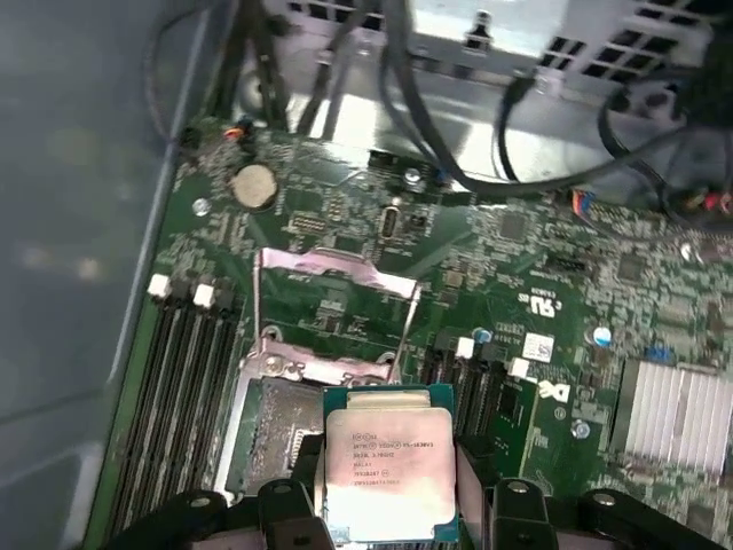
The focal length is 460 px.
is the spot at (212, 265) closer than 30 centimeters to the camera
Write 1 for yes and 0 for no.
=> 1
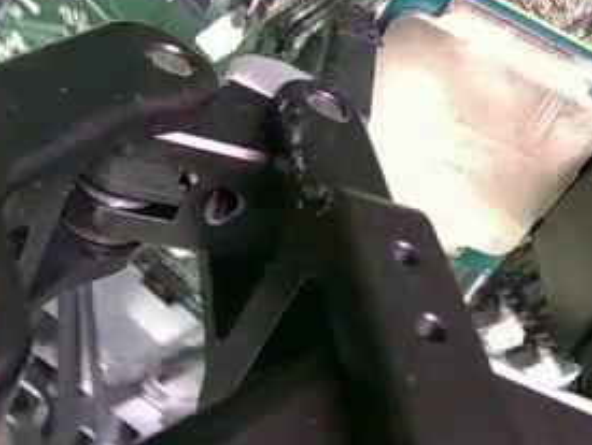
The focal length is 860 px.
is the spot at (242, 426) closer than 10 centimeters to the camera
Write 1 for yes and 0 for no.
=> 1
